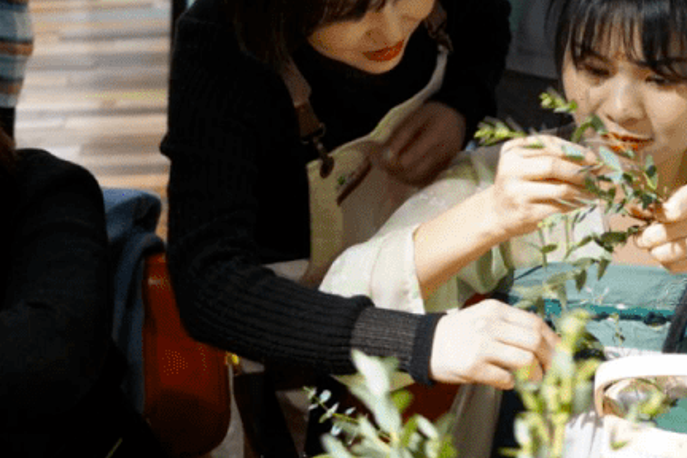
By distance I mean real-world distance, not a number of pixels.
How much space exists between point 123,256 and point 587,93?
560mm

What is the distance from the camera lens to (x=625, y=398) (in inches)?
51.6

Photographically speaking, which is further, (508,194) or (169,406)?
(169,406)

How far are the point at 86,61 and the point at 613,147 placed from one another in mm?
4192

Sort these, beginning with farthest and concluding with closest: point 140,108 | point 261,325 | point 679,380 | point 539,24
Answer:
point 140,108, point 539,24, point 261,325, point 679,380

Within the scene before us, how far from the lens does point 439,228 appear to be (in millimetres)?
1595

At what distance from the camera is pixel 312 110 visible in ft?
5.91

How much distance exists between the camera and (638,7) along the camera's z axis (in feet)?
5.28

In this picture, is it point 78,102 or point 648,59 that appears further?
point 78,102

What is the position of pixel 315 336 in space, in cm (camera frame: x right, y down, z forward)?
(-3, 11, 157)

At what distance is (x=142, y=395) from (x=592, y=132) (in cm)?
59

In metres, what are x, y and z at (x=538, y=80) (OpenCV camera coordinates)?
(0.31, -0.24, 2.41)

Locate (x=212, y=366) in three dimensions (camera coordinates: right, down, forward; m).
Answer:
(-0.15, 0.16, 1.75)

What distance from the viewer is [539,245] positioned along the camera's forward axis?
5.67ft

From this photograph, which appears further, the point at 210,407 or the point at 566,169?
the point at 210,407

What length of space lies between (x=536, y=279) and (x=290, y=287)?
12.2 inches

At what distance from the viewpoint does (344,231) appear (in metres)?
1.84

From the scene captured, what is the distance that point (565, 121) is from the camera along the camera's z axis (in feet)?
6.76

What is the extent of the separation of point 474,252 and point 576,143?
0.51 feet

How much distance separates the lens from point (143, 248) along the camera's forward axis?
174 centimetres

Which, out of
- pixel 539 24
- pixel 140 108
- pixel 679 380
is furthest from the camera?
pixel 140 108

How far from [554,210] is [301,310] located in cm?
30

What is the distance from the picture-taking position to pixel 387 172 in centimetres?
187
